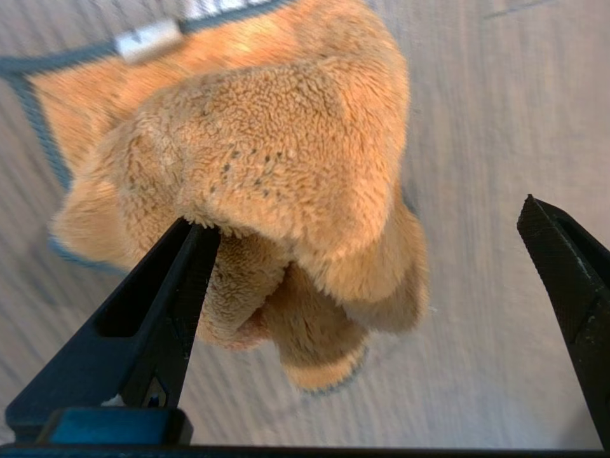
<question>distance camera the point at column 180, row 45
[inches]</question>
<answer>Close to 6.1 in.</answer>
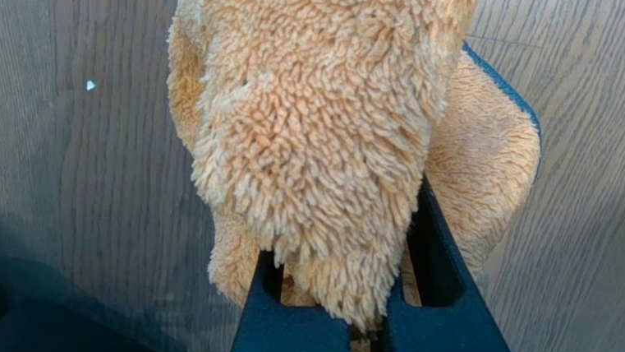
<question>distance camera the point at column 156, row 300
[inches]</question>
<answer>Close to 20.6 in.</answer>
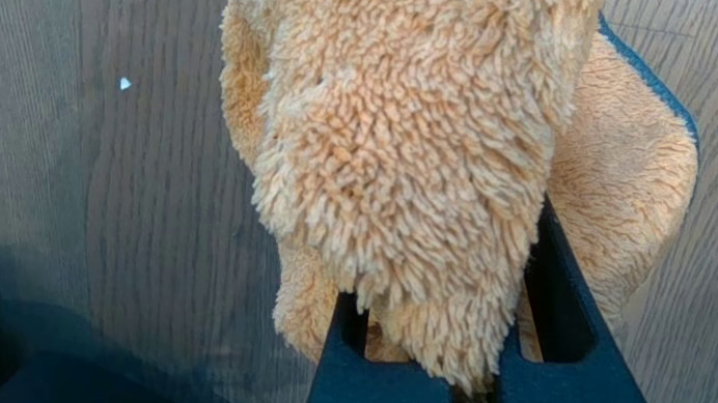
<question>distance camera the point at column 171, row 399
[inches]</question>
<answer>Close to 22.0 in.</answer>
